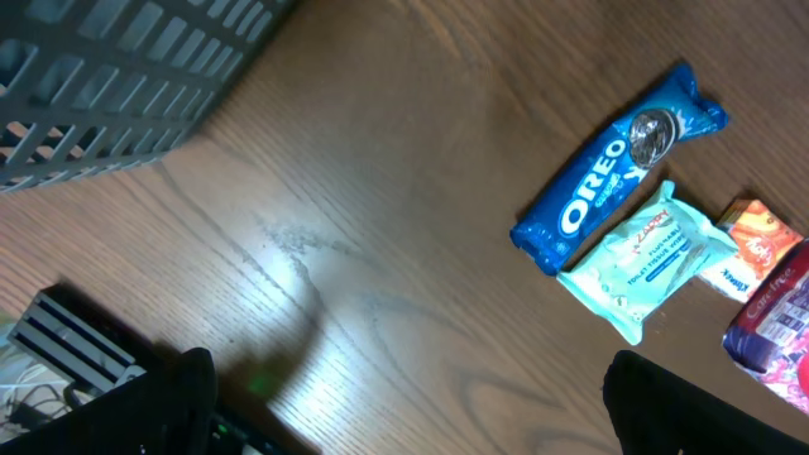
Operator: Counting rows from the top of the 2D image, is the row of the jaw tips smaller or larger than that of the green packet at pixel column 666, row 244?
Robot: larger
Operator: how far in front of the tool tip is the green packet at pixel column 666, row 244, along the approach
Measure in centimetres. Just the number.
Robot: 21.3
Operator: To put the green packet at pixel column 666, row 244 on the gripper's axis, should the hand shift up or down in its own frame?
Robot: down
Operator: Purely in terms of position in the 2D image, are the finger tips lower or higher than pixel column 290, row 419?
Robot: higher
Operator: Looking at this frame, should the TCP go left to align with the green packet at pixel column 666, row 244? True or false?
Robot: false
